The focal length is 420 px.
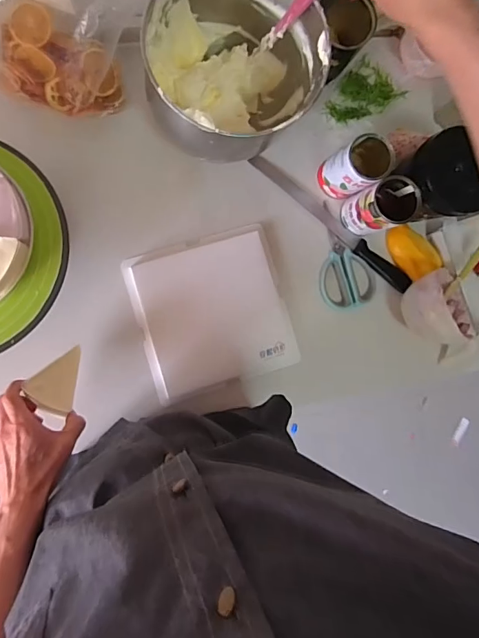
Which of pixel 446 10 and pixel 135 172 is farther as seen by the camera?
pixel 135 172

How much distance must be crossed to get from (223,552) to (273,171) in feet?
1.953

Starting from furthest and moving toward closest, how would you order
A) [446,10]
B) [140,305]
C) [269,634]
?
[140,305], [446,10], [269,634]

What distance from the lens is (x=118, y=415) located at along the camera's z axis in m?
0.667

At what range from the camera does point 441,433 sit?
83.9cm

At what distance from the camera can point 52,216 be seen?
1.643ft

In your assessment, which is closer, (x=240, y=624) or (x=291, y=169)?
(x=240, y=624)

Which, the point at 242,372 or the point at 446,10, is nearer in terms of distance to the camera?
the point at 446,10

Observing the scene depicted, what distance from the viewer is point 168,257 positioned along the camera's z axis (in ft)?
2.168

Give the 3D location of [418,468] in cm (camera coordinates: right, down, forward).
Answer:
(33.2, 27.4, 86.9)

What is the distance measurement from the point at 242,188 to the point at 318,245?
0.160m

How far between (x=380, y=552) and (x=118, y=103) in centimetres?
65.0

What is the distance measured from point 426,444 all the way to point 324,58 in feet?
2.299

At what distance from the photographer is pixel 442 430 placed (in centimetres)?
83.8

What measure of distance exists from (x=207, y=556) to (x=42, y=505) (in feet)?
1.060

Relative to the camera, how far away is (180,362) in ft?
2.223

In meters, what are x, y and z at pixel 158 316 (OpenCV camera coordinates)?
(-0.130, -0.006, 0.660)

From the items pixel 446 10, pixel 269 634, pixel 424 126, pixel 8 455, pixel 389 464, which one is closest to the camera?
pixel 269 634

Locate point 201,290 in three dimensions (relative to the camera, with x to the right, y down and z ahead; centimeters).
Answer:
(-6.3, -5.0, 68.0)

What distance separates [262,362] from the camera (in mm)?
695

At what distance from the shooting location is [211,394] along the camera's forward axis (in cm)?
70.0

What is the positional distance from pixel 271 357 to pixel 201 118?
385mm

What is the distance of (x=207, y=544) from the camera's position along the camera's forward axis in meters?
0.263
